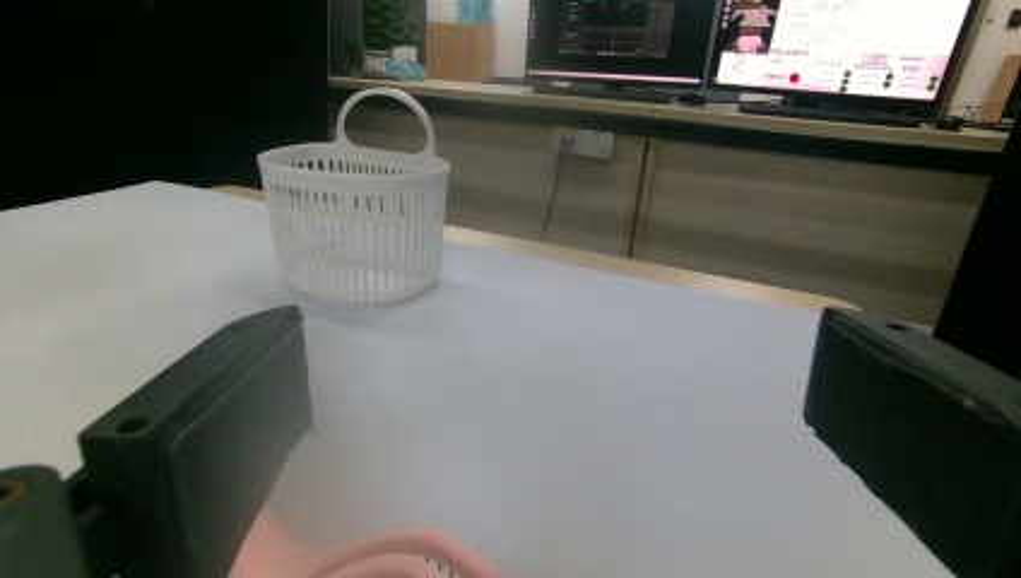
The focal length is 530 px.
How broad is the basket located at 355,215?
12.6 cm or so.

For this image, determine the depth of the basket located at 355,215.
It's roughly 34.0 cm from the lens.

